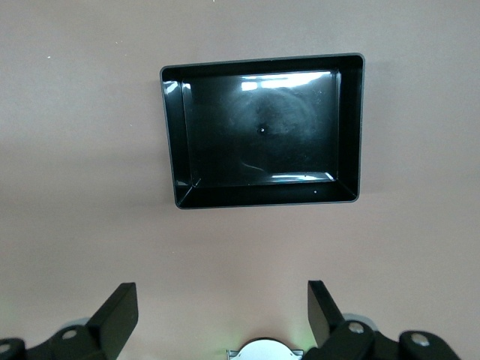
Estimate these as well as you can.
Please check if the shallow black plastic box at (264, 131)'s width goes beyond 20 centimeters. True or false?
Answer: True
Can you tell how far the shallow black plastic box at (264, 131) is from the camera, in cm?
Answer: 57
